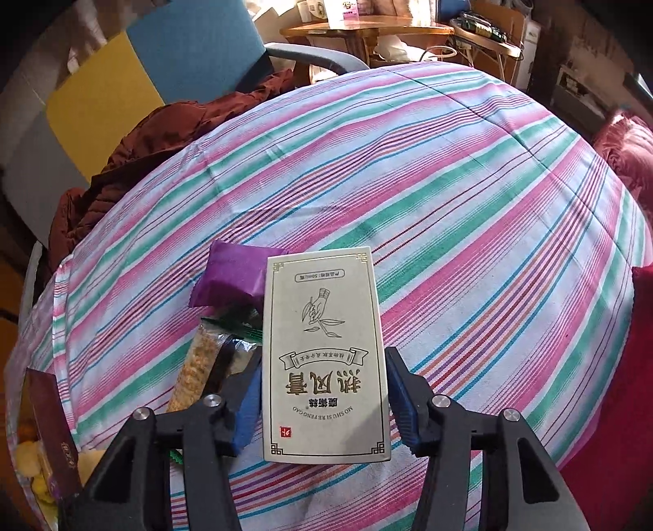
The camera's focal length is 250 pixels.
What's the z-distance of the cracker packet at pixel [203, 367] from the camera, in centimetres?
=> The cracker packet at pixel [203, 367] sits about 13.5 cm away.
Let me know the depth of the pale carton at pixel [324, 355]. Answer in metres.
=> The pale carton at pixel [324, 355] sits about 0.097 m away.
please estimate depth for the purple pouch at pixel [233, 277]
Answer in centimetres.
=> It's roughly 14.9 cm from the lens.
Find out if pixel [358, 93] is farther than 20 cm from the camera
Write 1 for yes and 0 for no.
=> 1
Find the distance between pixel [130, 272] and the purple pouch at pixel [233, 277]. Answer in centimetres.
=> Best guess: 15.8 cm.
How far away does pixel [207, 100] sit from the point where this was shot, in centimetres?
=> Roughly 57.2 cm.
